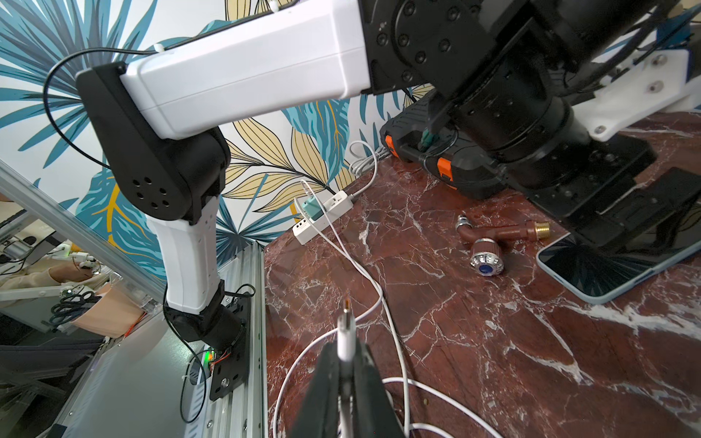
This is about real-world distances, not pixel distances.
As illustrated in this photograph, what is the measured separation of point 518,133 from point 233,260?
0.748 meters

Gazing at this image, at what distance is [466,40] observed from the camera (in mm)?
142

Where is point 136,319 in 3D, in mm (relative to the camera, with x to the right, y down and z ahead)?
(-648, 302, 764)

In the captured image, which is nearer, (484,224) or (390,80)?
(390,80)

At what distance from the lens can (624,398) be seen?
0.654 feet

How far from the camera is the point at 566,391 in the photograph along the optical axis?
0.714 ft

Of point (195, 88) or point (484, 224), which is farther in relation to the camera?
point (484, 224)

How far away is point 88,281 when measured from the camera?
80.6 cm

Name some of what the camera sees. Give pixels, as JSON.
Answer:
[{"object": "charging cable plug", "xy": [346, 327]}]

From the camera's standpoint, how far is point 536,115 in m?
0.167

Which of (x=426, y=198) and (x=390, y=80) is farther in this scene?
(x=426, y=198)

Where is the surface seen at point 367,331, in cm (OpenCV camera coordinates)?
(3.3, 15.7, 35.7)

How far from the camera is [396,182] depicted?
589mm

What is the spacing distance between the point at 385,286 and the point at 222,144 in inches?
11.67

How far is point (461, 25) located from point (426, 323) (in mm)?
298

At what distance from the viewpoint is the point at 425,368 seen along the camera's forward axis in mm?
286

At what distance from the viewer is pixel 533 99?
16.3cm

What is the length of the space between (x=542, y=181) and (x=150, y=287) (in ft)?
2.942
